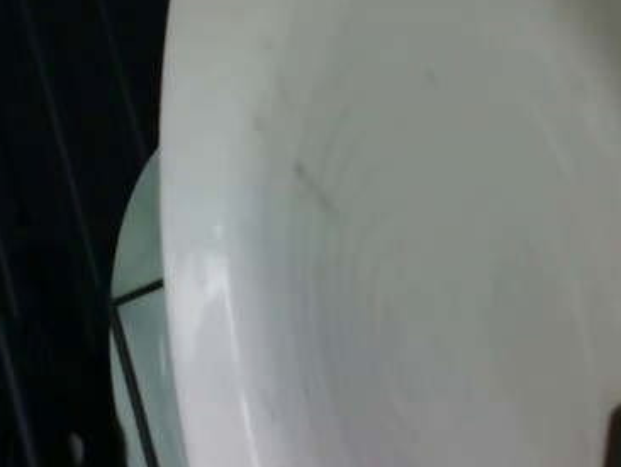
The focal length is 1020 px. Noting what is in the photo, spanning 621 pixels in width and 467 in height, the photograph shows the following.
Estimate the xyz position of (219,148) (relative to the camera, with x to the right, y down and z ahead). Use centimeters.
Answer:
(-1.9, -1.8, 21.6)

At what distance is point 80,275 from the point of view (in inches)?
13.55

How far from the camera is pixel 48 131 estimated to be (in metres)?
0.348

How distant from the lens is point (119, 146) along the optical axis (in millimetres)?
360

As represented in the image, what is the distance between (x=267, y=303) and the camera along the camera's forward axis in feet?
0.721

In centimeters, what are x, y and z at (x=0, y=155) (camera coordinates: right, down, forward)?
(-10.2, -2.6, 33.8)

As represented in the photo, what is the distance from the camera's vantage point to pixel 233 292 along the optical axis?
22.3 centimetres

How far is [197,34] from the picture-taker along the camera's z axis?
205 mm

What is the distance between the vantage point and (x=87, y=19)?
363 mm

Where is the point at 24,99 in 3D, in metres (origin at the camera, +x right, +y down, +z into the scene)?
(-0.097, -0.045, 0.345)

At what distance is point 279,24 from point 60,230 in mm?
173

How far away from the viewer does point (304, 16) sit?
189 millimetres

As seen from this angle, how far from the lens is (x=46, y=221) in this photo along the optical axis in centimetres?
34.1
